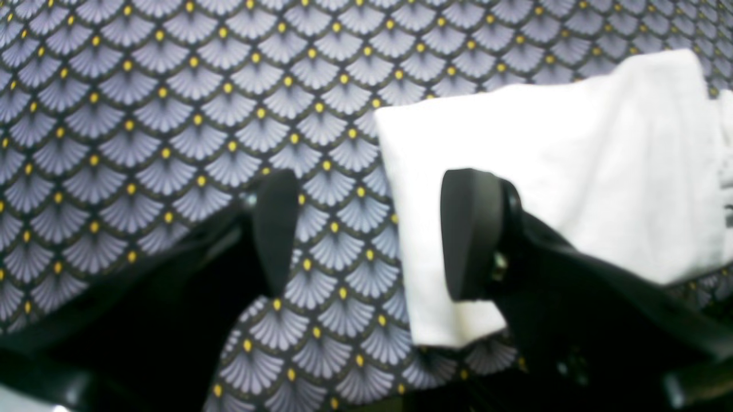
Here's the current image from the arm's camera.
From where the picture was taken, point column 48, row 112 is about 19 cm away.
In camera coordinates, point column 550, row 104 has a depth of 19 cm.
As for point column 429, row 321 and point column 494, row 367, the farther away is point column 494, row 367.
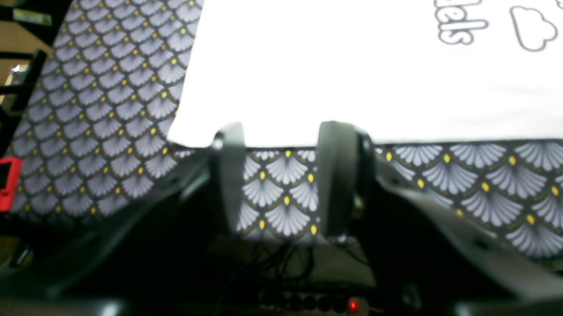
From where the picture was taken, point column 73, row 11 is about 37 cm away.
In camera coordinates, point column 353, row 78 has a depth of 23 cm.
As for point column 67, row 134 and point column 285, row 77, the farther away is point column 67, row 134.
